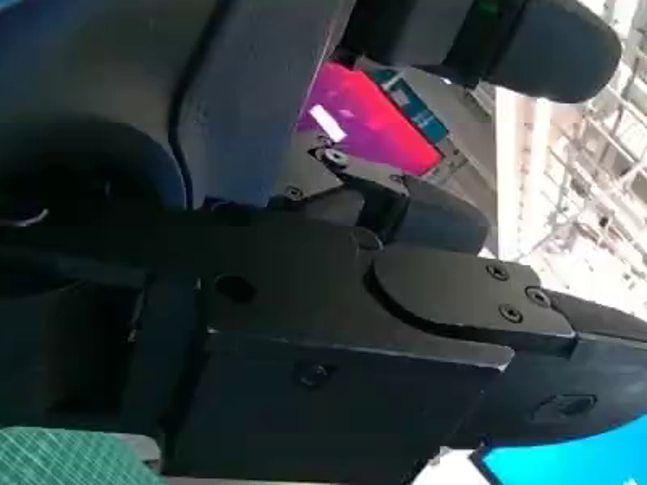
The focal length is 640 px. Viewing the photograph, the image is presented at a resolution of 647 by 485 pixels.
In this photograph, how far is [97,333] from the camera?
6.2cm

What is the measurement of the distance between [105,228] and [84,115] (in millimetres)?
10

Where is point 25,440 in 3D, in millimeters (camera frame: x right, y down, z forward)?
(-172, 114, 363)

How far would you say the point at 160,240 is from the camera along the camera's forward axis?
6.2 cm

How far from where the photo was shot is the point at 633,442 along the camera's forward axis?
1123mm

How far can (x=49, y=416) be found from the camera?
6.4 cm

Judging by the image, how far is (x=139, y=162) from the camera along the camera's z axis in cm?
6.6

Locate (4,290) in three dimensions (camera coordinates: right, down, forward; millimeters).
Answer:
(-27, 4, 54)

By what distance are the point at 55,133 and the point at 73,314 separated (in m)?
0.016

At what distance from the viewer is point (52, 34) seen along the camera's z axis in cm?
5.5

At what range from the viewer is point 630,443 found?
3.682ft

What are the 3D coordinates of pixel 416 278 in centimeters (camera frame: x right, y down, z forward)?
(1.1, 0.4, 7.3)

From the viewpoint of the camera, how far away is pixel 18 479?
336 mm

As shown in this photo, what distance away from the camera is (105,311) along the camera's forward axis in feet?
0.199
